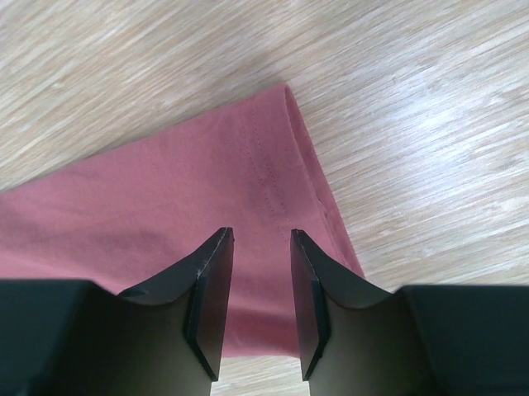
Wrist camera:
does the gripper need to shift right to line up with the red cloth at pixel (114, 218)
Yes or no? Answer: No
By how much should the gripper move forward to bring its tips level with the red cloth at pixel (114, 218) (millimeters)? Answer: 36 millimeters
